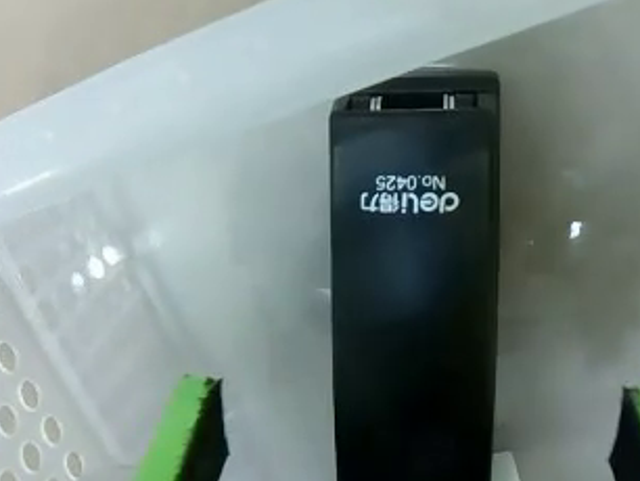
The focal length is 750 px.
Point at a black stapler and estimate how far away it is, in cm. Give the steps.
Pixel: (415, 346)
Opposite edges: (333, 356), (496, 356)
Size in the image = 496 - 333 = 163 px
True size ~ 2.7 cm
Depth = focal length * true size / size in the image = 750 * 2.7 / 163 = 12.4 cm
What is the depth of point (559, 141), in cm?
15.9
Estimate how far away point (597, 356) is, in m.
0.17
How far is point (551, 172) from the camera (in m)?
0.16
